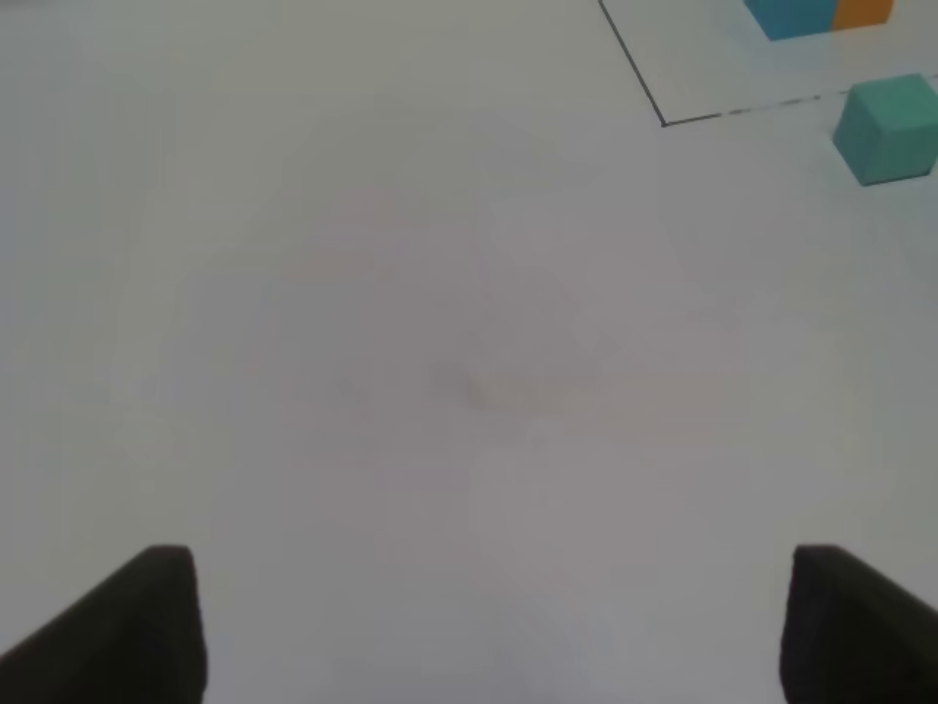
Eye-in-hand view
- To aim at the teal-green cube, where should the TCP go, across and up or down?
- To center the teal-green cube on the tool axis, the gripper moves 21.2cm right and 0.0cm up.
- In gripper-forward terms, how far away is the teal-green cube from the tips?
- Along where the gripper points, the separation between its tips and the teal-green cube is 37.1cm.
